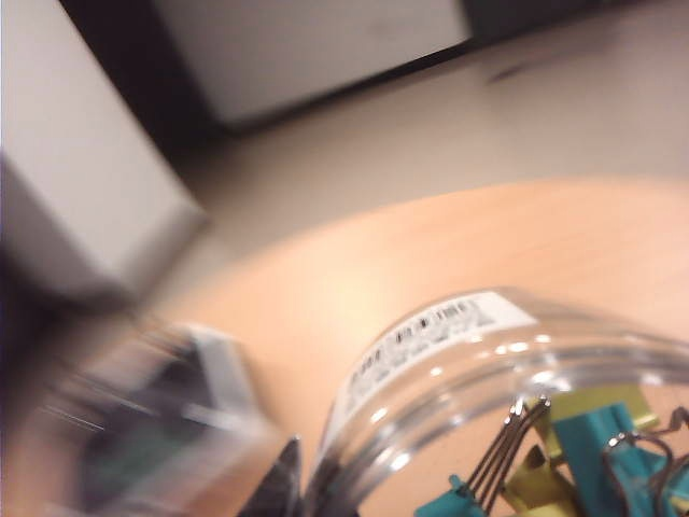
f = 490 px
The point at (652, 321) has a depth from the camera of 0.30 metres.
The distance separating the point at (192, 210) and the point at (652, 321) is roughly 3.62 metres.
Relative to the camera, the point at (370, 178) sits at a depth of 3.13 metres.
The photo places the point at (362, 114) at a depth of 4.58 metres.
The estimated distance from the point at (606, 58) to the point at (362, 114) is 2.15 metres.
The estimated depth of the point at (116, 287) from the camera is 3.02 metres.
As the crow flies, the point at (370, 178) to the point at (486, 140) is 0.74 metres.
